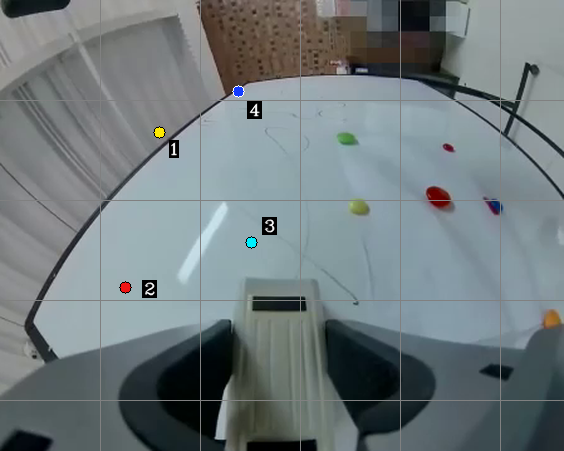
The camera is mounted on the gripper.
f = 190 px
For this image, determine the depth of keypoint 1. 68 inches
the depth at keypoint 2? 7 inches
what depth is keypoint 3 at 8 inches
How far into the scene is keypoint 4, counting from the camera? 29 inches
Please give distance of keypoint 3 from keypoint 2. 7 inches
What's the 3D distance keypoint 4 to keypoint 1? 61 inches
